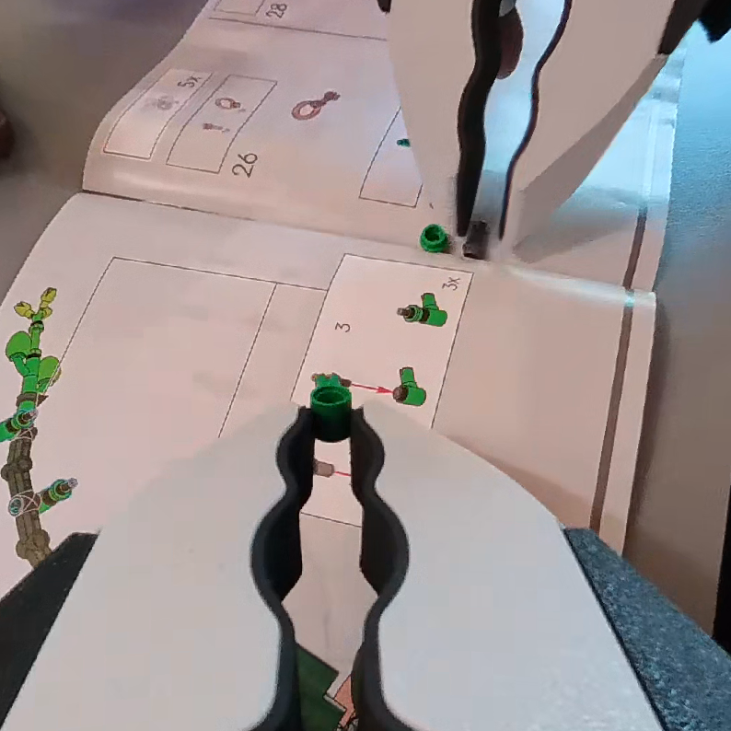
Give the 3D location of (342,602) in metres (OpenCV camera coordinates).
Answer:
(-0.006, 0.053, 0.157)

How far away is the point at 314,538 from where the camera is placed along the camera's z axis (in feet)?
0.546

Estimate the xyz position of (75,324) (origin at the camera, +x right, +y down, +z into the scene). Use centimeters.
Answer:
(-8.3, -1.0, 20.8)

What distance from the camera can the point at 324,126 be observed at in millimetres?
255

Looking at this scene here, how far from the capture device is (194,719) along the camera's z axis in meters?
0.067

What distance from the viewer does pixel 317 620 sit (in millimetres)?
155

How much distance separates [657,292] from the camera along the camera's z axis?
20.9cm

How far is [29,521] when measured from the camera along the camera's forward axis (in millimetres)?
171

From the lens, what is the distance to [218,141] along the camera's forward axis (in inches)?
9.81

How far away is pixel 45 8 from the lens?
12.08 inches

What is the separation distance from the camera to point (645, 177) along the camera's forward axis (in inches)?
9.23
